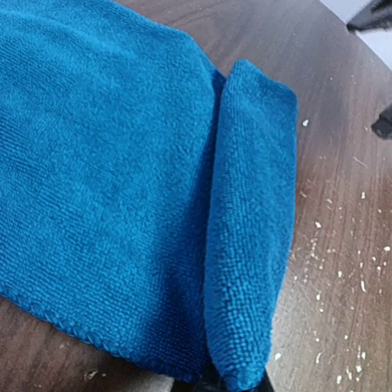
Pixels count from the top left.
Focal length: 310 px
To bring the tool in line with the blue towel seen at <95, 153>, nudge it left.
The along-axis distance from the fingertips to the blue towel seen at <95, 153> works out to 32 millimetres.
